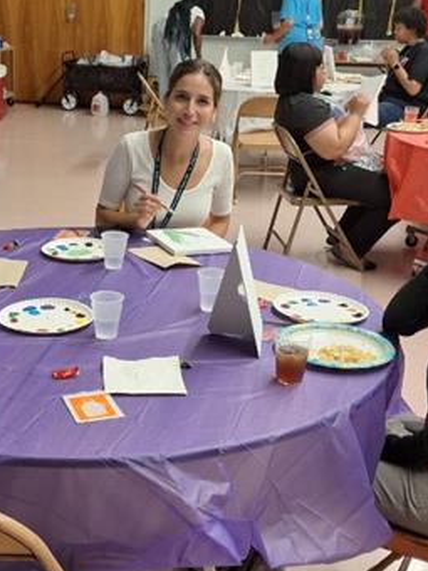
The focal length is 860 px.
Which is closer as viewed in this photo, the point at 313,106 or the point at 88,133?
the point at 313,106

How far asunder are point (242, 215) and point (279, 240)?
0.64m

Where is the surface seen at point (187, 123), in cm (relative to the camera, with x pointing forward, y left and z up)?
(296, 10, 56)

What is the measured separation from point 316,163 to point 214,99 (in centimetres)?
206

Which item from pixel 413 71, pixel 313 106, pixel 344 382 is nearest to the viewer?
pixel 344 382

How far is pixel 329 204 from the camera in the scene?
4995 mm

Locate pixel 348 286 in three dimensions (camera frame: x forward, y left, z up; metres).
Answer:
(2.50, -0.38, 0.00)

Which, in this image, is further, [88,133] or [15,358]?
[88,133]

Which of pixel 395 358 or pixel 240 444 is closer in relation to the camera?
pixel 240 444

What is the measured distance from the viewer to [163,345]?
203 cm

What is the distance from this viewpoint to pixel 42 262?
254 centimetres

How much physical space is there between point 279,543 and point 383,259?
392cm

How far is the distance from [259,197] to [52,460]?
5449 mm

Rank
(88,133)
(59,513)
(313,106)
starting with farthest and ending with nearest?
(88,133) → (313,106) → (59,513)

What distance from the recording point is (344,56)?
8.61 metres

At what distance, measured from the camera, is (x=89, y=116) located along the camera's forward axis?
9890 millimetres

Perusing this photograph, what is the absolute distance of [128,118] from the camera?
9.94m

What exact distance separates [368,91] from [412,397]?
215 cm

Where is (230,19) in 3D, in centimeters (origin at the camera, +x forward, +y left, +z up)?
(998, -18, 306)

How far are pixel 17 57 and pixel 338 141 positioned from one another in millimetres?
6853

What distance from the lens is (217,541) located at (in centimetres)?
165

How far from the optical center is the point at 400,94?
656 centimetres

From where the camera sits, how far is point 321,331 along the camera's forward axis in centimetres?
212
